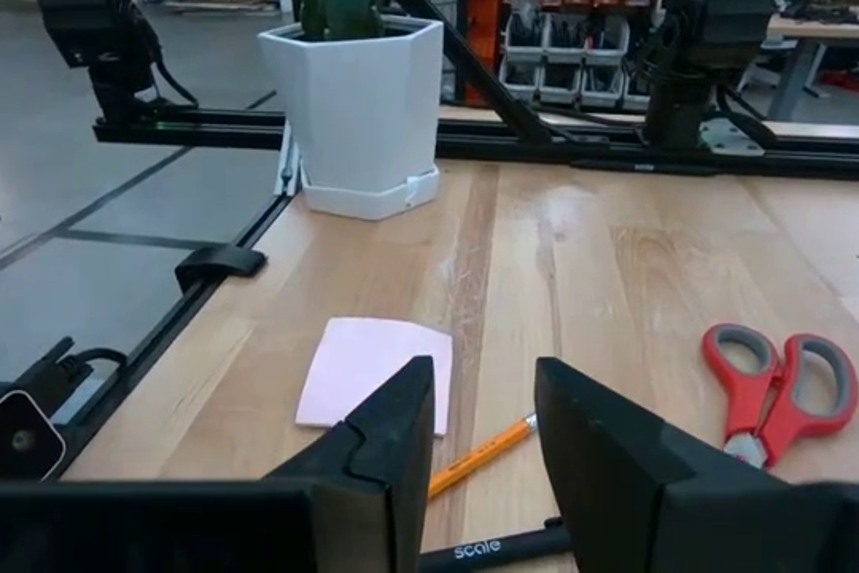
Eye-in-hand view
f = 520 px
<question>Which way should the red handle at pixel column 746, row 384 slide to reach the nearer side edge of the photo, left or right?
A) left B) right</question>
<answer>B) right</answer>
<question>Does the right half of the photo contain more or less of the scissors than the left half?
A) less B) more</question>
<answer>B) more</answer>
